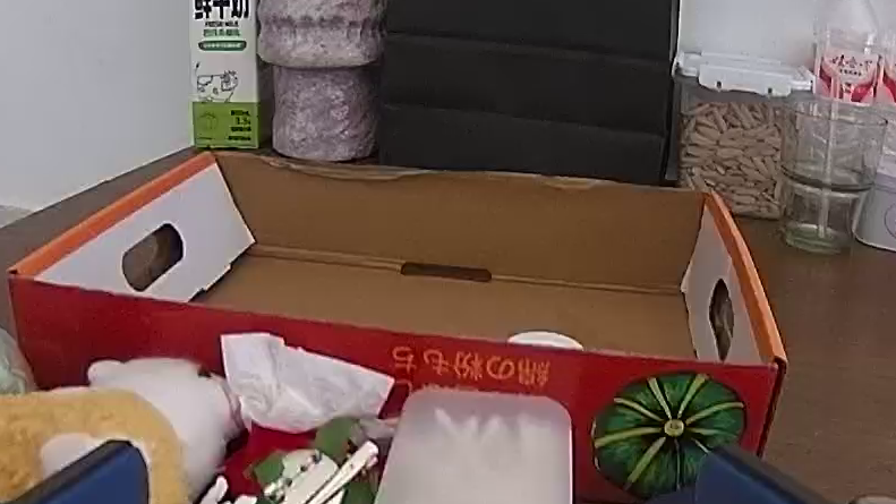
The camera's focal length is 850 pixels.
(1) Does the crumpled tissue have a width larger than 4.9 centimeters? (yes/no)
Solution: no
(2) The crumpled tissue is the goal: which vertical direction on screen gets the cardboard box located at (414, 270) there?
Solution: down
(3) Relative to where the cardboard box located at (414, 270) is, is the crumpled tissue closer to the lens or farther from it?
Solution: closer
